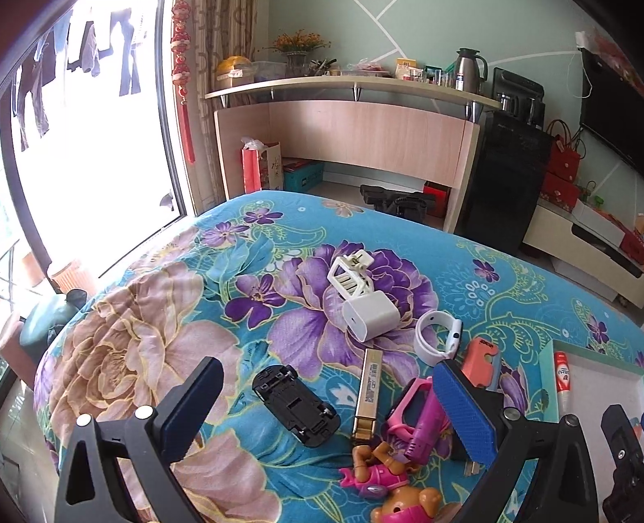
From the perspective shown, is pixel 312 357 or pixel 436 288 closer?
pixel 312 357

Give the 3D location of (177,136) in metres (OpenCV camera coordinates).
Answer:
(-0.798, -0.719, 1.107)

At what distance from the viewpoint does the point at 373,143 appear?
129.2 cm

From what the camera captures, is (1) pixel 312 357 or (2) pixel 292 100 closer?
(1) pixel 312 357

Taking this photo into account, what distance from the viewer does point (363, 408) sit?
0.158m

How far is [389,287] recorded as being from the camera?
29.1 cm

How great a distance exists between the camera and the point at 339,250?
13.56 inches

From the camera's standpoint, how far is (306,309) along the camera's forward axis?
25.9cm

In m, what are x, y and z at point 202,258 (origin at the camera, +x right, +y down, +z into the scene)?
(-0.162, -0.007, 0.316)

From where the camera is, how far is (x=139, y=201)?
1.309 meters

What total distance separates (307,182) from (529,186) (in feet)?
4.287

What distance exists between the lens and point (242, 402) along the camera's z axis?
0.175m

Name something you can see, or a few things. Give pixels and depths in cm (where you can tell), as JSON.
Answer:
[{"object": "black toy car", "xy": [296, 406], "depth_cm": 15.5}, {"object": "bed", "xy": [256, 259], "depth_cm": 32.5}, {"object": "white watch", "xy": [438, 339], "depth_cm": 23.0}, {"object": "white charger", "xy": [371, 316], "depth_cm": 22.6}, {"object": "pink toy", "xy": [416, 422]}]

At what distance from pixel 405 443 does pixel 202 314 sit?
23.2cm

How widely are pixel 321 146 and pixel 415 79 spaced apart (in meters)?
0.717

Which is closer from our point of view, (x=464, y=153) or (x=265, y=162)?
(x=464, y=153)

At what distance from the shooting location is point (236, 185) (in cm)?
139.4

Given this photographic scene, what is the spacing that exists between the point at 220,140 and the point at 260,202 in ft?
3.314
